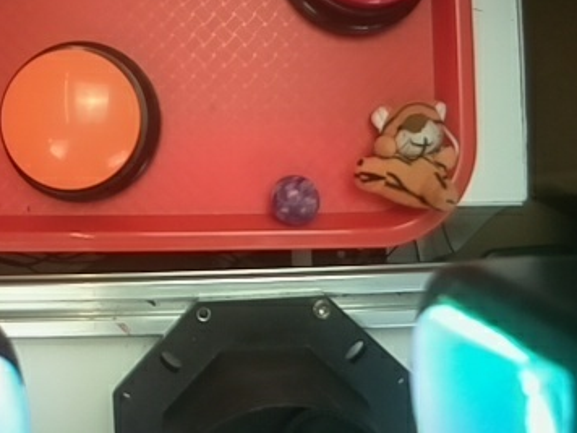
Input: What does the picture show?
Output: A red tray holding large round buttons, a small ball and a plush toy is seen from above, with part of a black gripper in the foreground.
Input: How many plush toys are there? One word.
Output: One
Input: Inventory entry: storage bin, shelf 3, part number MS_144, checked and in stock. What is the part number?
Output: The part number is MS_144.
Input: how far away is the orange button at pixel column 72, row 119 from the red tray at pixel column 221, row 20
Report lengths in inches.
Output: 4.0 in
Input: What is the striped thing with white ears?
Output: It is a small plush tiger.
